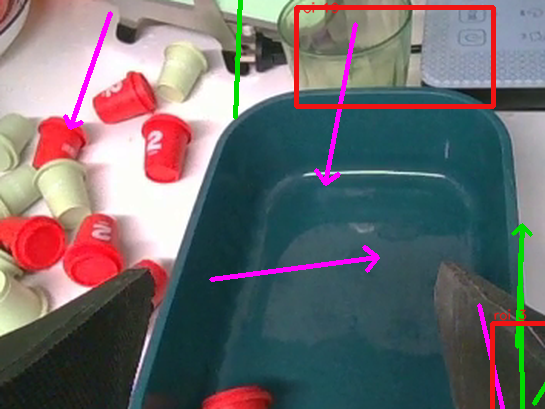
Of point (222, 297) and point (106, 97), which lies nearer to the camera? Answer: Point (222, 297)
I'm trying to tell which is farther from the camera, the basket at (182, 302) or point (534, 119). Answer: Point (534, 119)
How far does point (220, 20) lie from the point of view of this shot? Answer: 47.9 centimetres
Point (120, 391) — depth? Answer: 12.8 centimetres
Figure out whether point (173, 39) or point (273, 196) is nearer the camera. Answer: Point (273, 196)
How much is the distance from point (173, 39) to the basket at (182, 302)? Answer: 32.5 centimetres
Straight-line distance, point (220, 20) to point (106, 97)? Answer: 10.8 centimetres
